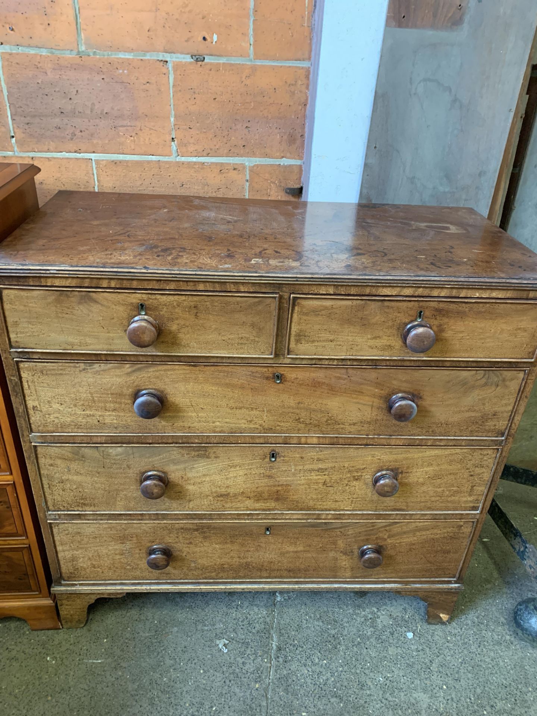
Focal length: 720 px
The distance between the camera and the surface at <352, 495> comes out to 5 feet.
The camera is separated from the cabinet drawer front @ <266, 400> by 5 feet.
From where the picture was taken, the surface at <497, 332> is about 5 feet away.
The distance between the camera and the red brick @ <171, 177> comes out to 6 feet.
